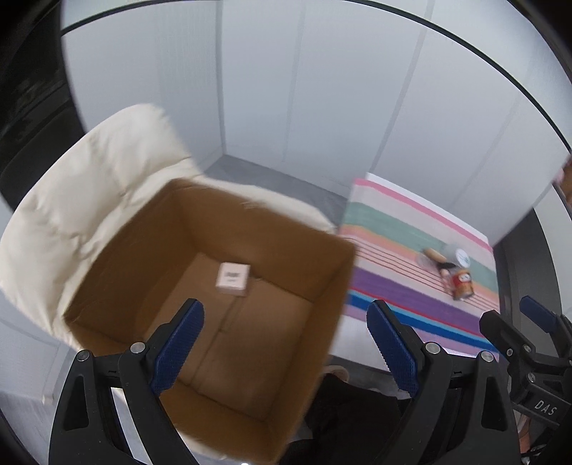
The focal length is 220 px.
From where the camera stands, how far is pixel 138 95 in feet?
1.77

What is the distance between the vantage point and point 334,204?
1.12 metres

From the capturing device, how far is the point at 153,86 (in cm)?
57.0

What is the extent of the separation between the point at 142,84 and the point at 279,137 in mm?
713

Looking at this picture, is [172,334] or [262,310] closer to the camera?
[172,334]

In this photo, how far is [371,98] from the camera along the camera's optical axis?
689mm

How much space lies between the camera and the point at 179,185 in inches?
11.61

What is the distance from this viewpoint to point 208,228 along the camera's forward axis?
36.0cm

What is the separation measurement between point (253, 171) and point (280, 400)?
114.9 cm

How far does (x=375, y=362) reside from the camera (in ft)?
1.07

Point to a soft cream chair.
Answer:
[89, 186]

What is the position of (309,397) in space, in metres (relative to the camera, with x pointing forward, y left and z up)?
(0.163, -0.023, -0.140)

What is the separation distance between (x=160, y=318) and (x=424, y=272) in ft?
1.90

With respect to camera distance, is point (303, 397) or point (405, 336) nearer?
point (405, 336)

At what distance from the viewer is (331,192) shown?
3.825 ft

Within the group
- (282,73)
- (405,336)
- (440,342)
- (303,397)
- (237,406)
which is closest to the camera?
(405,336)

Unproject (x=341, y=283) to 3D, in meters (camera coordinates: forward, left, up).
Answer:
(0.262, -0.070, -0.051)

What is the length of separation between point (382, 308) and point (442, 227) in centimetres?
60.9
